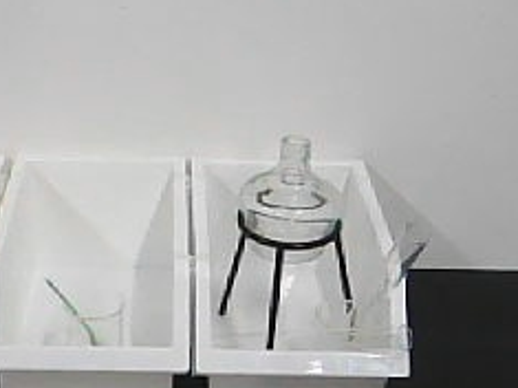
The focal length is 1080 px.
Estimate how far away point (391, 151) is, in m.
0.959
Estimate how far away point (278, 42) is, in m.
0.924
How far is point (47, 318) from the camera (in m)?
0.935
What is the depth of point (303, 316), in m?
0.937
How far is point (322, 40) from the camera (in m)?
0.920
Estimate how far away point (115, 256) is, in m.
0.999
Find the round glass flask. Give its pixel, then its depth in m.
(292, 203), 0.826 m
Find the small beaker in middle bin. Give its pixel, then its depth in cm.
(80, 325), 90.0 cm
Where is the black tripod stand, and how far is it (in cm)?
(281, 245), 83.2 cm
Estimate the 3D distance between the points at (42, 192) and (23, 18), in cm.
15.9
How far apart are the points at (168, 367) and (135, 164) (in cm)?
23.3
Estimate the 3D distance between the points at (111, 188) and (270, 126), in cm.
15.1
